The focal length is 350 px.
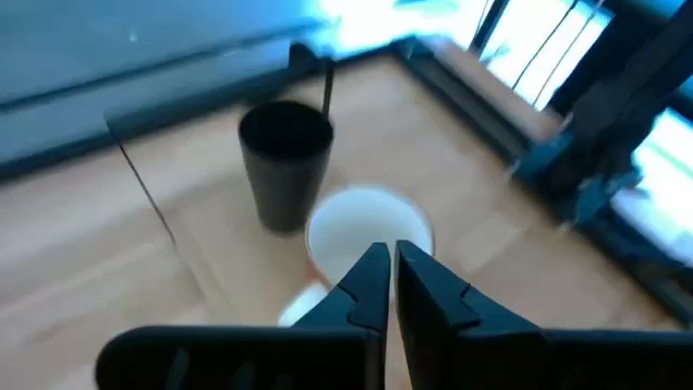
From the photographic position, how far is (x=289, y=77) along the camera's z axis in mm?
564

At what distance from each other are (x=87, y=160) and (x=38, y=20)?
1.634 meters

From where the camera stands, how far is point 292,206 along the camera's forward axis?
1.063 ft

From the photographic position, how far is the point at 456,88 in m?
0.607

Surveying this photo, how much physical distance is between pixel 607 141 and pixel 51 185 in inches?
25.93

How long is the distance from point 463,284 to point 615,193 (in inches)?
22.68

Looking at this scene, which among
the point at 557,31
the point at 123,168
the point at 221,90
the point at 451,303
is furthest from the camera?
the point at 557,31

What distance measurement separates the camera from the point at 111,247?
1.244ft

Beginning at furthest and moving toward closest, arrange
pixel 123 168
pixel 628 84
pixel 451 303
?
pixel 123 168, pixel 628 84, pixel 451 303

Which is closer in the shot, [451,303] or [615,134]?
[451,303]

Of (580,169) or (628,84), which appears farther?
(580,169)

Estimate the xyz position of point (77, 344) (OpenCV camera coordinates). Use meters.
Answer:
(-0.250, 0.140, 0.326)

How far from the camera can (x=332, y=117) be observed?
1.777 ft

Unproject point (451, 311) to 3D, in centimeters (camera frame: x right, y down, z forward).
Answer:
(1.9, 2.1, 6.3)

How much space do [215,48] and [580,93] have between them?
175.1cm

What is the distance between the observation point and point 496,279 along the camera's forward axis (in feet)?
1.411

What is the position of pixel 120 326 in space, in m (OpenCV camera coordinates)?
(-0.220, 0.128, 0.340)

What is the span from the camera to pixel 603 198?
19.80 inches

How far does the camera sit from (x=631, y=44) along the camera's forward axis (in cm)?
66.4

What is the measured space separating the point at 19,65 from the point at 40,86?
0.323 feet

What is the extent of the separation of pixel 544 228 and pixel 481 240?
0.106 m

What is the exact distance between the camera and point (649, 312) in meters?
0.439

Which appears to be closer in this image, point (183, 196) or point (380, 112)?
point (183, 196)
